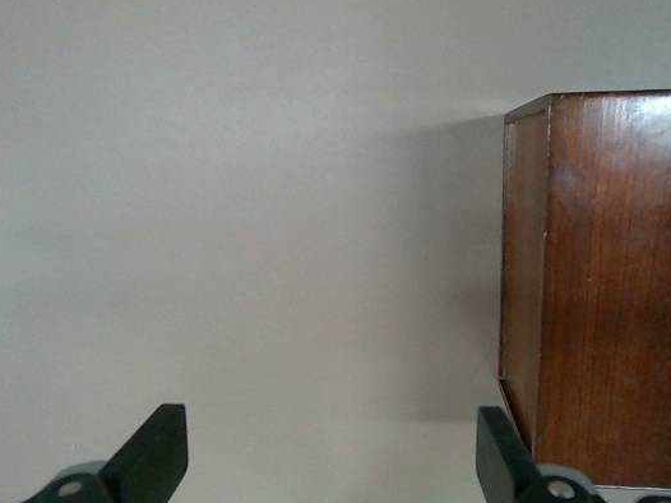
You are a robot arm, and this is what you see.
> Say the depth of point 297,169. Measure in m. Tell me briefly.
Relative to the camera, point 297,169 sits at a depth of 0.639 m.
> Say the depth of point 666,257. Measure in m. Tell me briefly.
Relative to the camera, point 666,257 sits at a depth of 0.386 m.
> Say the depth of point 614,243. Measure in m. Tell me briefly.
Relative to the camera, point 614,243 sits at a depth of 0.391 m.
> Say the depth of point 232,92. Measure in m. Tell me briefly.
Relative to the camera, point 232,92 sits at a depth of 0.635 m.
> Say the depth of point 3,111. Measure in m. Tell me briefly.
Relative to the camera, point 3,111 sits at a depth of 0.692 m.
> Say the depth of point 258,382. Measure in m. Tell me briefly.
Relative to the camera, point 258,382 sits at a depth of 0.705 m.
